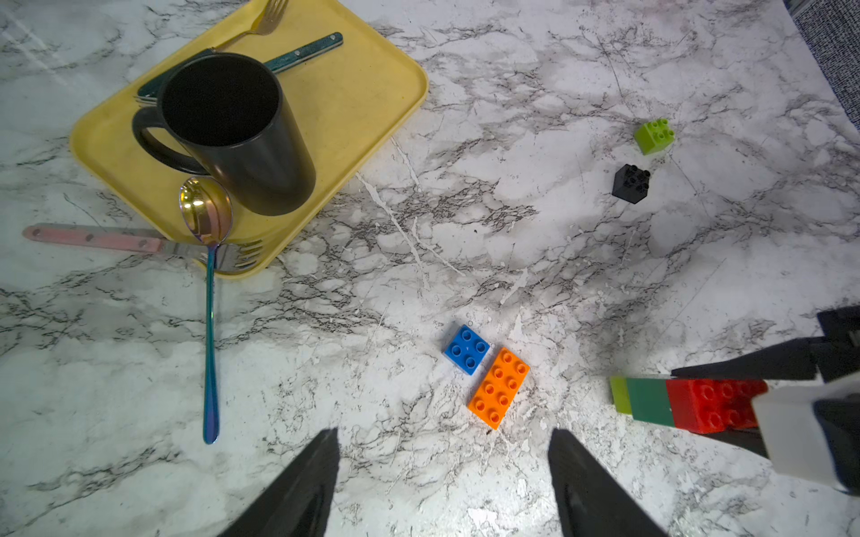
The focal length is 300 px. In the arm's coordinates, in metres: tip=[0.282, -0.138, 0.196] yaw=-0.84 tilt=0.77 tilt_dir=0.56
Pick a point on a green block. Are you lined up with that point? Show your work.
Green block: pixel (651, 403)
Where the gripper would land, going straight down: (407, 395)
Error right in the picture ≈ 0.186 m
Error up in the picture ≈ -0.003 m
Picture right, in the arm's axes = (cos(yaw), sin(yaw)) = (cos(-0.84), sin(-0.84)) = (0.667, -0.745)
Picture up, in the arm's axes = (-sin(yaw), cos(yaw)) = (0.745, 0.667)
Move = error right × picture right + error up × picture up = 0.186 × (0.667, -0.745) + (-0.003) × (0.745, 0.667) = (0.122, -0.141) m
Target = tip + move = (0.282, -0.138) + (0.122, -0.141) = (0.404, -0.279) m
Length of the move = √(0.122² + (-0.141)²) = 0.186 m
Lined up (within 0.02 m)? 0.186 ≥ 0.02, so no
